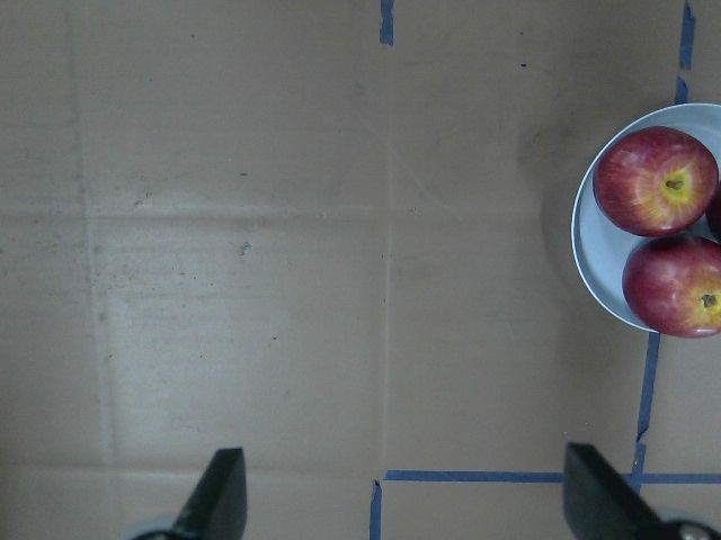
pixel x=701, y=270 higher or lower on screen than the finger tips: Higher
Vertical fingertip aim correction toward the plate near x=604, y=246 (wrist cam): Up
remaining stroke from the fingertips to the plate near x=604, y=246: 27.2 cm
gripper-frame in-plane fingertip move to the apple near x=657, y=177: Right: 18.8 cm, up: 10.3 cm
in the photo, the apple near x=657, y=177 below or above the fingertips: Above
